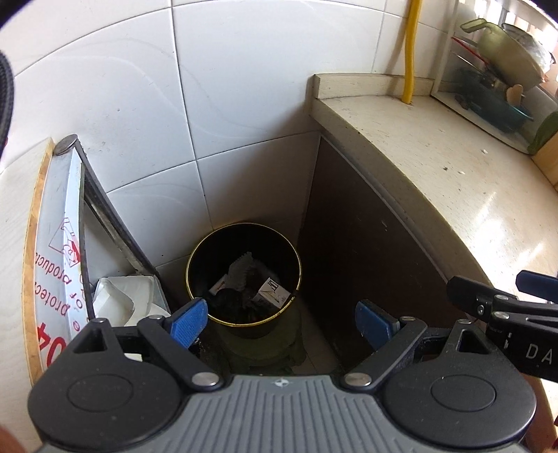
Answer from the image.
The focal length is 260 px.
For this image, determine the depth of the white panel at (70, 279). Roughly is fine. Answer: About 0.14 meters from the camera.
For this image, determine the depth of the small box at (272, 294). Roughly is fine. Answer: About 0.46 meters from the camera.
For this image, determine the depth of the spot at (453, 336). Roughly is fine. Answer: About 0.07 meters from the camera.
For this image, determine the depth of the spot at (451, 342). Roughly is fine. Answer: About 0.07 meters from the camera.
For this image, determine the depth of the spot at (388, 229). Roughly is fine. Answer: About 0.35 meters from the camera.
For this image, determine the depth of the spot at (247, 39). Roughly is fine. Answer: About 0.26 meters from the camera.
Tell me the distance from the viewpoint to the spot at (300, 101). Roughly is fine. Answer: Its depth is about 0.37 meters.
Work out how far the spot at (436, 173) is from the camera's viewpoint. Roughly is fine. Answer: Approximately 0.28 meters.
